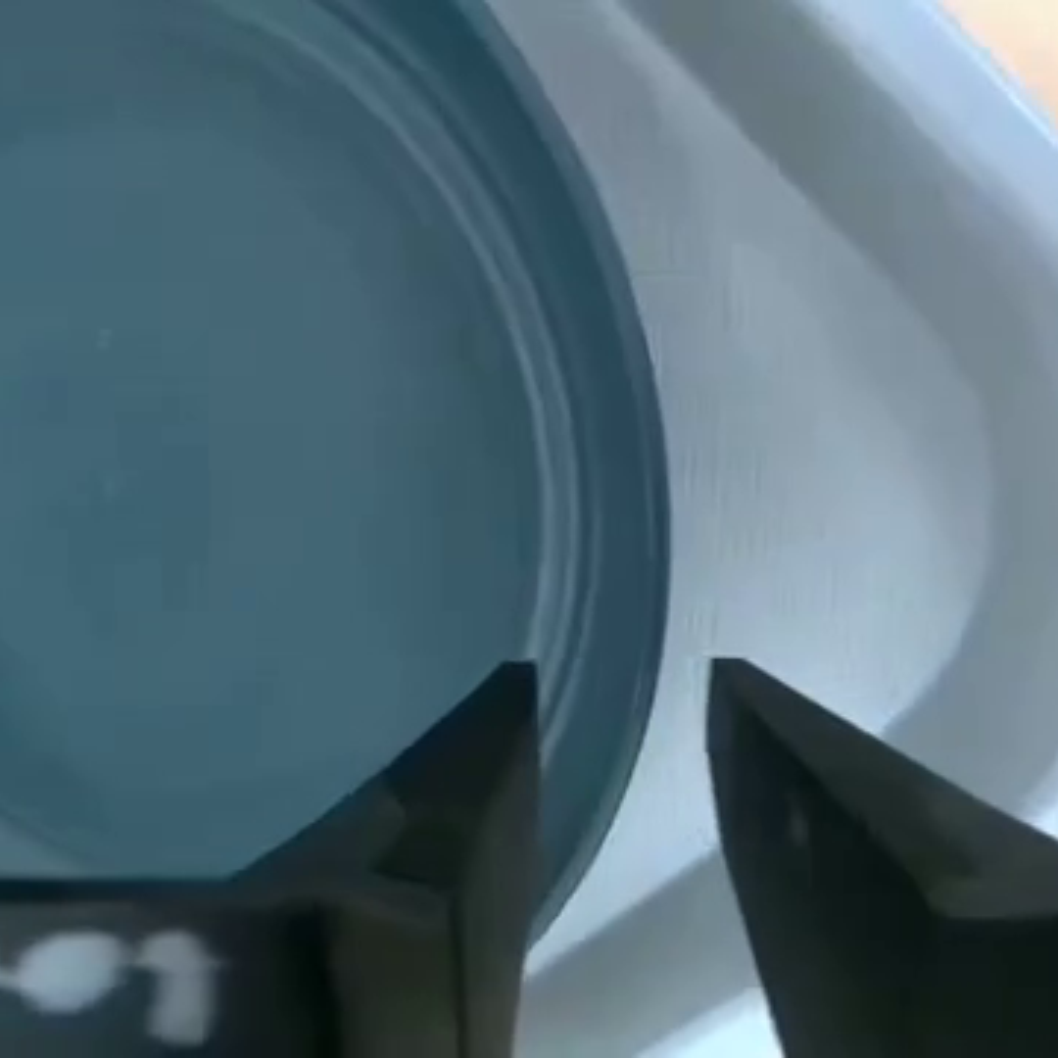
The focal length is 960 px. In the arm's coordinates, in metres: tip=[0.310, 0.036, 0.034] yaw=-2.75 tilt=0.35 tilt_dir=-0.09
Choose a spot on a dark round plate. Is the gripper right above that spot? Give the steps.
Dark round plate: pixel (265, 495)
Where the gripper would land: (685, 623)
Offset right in the picture ≈ -0.069 m
Offset up in the picture ≈ 0.017 m
Picture right, in the arm's axes = (cos(yaw), sin(yaw)) = (cos(-2.75), sin(-2.75)) = (-0.924, -0.382)
Picture up, in the arm's axes = (-sin(yaw), cos(yaw)) = (0.382, -0.924)
Move = offset right × picture right + offset up × picture up = -0.069 × (-0.924, -0.382) + 0.017 × (0.382, -0.924) = (0.070, 0.011) m
Goal = tip + move = (0.310, 0.036) + (0.070, 0.011) = (0.380, 0.047) m
Length of the move = √(0.070² + 0.011²) = 0.071 m
Lined up (within 0.02 m)? 0.071 ≥ 0.02, so no
